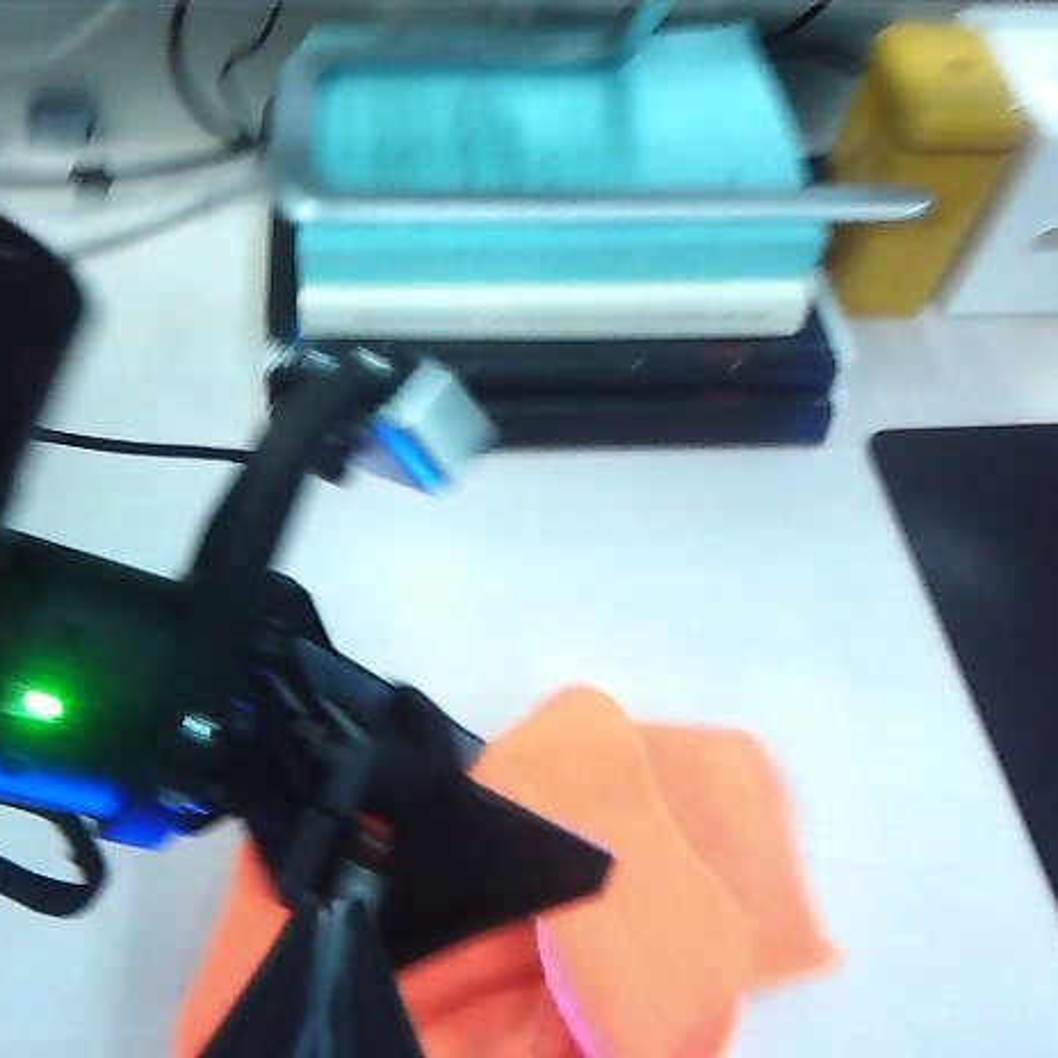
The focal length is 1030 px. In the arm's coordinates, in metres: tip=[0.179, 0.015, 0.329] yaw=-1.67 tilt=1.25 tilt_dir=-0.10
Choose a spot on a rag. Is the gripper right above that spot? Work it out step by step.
Rag: pixel (687, 856)
Spot straight below the gripper: below the image
Gap right in the image ≈ 0.105 m
Gap up in the image ≈ 0.122 m
Image right, in the arm's axes = (cos(yaw), sin(yaw)) = (cos(-1.67), sin(-1.67)) = (-0.099, -0.995)
Image up, in the arm's axes = (-sin(yaw), cos(yaw)) = (0.995, -0.099)
Move = gap right × image right + gap up × image up = 0.105 × (-0.099, -0.995) + 0.122 × (0.995, -0.099) = (0.111, -0.117) m
Goal = tip + move = (0.179, 0.015) + (0.111, -0.117) = (0.290, -0.102) m
Distance to move = √(0.111² + (-0.117)²) = 0.161 m
Lined up (within 0.02 m)? 0.161 ≥ 0.02, so no
